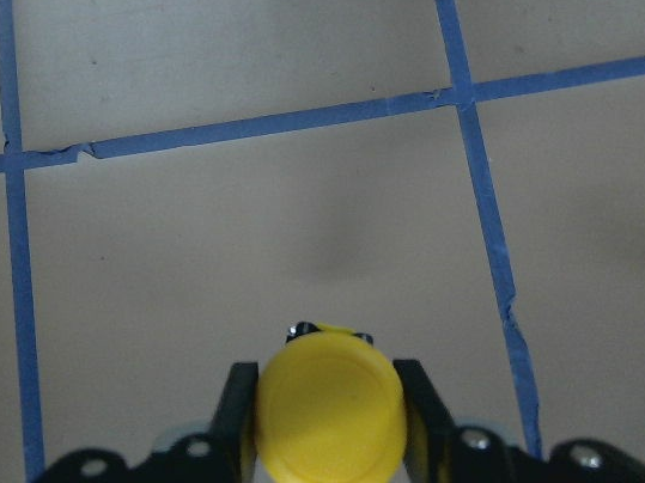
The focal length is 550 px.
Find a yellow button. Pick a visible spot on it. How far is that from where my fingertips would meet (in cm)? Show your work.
Where the fingertips would meet: at (324, 400), depth ≈ 16.0 cm
Yellow button: at (332, 426), depth ≈ 13.9 cm
Forward = object depth - fingertip depth = 13.9 - 16.0 = -2.1 cm
Right of the fingertips ≈ 0.0 cm
Down from the fingertips ≈ -0.1 cm
Straight-line distance = √(forward² + right² + down²) = √((-2.1)² + 0.0² + (-0.1)²) = 2.1 cm
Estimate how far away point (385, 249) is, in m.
0.280
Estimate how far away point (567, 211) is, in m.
0.277
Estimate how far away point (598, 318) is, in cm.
26.8
